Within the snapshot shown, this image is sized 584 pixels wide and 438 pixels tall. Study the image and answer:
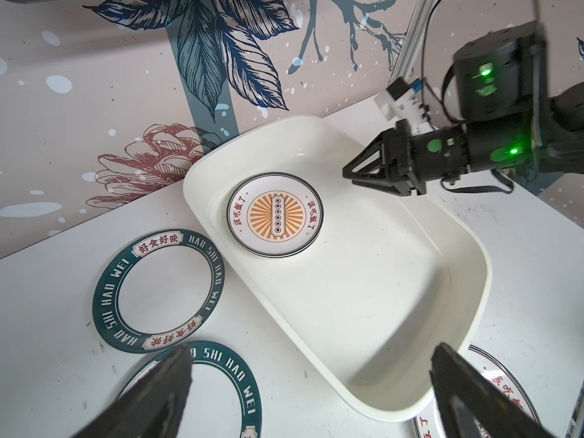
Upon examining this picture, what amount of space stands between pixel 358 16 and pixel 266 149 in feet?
1.215

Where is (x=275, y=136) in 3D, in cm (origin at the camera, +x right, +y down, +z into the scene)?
(-3.2, -16.2, 51.8)

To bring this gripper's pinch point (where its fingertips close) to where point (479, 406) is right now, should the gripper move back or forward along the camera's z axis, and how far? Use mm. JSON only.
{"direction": "back", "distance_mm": 29}

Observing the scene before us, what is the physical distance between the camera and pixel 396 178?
0.294 metres

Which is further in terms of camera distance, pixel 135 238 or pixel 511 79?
pixel 135 238

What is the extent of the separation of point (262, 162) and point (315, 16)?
300 mm

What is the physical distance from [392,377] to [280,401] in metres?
0.157

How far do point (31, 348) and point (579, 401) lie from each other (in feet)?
2.569

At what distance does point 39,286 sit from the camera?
404 mm

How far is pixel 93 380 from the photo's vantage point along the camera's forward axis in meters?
0.343

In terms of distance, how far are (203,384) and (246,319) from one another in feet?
0.298

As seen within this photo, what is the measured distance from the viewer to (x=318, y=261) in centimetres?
44.0

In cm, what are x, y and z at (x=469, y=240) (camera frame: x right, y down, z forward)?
(29.3, 3.3, 38.6)

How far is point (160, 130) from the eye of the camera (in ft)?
1.519

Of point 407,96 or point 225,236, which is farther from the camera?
point 225,236

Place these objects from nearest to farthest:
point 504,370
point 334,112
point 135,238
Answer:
point 504,370 → point 135,238 → point 334,112

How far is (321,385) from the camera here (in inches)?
13.56

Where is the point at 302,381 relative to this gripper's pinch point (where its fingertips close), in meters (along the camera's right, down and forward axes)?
(0.009, 0.162, 0.252)

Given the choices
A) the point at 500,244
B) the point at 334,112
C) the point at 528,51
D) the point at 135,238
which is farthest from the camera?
the point at 334,112

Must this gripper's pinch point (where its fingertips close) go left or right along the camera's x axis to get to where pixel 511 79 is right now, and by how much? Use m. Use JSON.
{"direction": "right", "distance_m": 0.189}

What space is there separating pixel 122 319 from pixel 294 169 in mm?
386

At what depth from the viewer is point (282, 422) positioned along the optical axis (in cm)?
32.3

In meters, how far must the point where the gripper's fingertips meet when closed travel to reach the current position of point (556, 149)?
0.274

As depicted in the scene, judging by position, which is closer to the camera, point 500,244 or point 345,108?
point 500,244

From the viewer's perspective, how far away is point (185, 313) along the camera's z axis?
0.383m

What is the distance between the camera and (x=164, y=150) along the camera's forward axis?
1.611 ft

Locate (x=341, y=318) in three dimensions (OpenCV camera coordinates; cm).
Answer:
(8.0, 14.7, 38.9)
